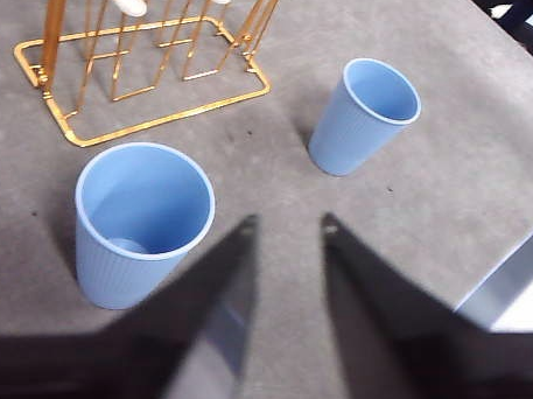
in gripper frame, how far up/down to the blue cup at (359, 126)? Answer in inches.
down 3.9 in

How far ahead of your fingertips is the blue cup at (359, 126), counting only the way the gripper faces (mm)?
333 mm

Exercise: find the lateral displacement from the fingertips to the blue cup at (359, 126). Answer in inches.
right 2.5 in

